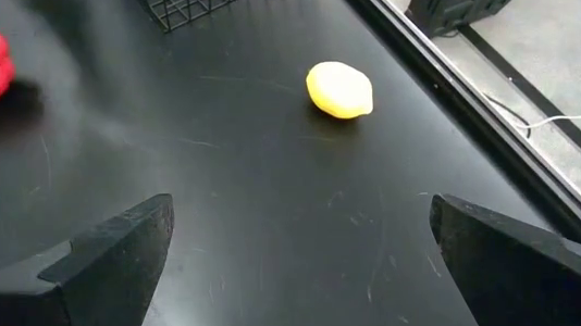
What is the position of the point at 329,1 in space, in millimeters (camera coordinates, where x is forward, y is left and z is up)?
(456, -50, 209)

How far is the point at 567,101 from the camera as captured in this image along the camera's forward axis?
1.487 metres

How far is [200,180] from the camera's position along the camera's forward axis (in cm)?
32.7

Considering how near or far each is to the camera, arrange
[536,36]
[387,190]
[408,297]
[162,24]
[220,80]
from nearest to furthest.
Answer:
[408,297], [387,190], [220,80], [162,24], [536,36]

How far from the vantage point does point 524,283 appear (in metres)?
0.075

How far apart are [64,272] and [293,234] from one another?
0.255 metres

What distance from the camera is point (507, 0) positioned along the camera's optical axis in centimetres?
165.2

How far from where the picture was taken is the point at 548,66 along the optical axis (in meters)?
1.579

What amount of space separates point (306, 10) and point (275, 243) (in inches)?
11.80

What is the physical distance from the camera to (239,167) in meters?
0.336

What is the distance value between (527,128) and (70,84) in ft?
5.110

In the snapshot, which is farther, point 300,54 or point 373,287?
point 300,54

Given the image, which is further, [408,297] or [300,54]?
[300,54]

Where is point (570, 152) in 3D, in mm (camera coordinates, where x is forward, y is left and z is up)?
(1367, -1059, 39)

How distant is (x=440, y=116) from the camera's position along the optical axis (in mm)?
378

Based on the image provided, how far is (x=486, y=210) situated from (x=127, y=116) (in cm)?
34.5

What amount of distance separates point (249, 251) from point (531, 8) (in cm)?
209.2

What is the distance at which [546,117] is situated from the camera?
1442 mm

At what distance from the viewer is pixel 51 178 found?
0.318 m

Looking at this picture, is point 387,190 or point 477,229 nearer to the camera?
point 477,229

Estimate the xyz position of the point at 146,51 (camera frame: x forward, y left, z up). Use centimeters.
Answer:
(39.8, 16.6, 12.8)

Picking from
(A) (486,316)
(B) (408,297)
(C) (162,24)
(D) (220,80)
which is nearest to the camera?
(A) (486,316)

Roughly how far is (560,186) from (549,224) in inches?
1.42
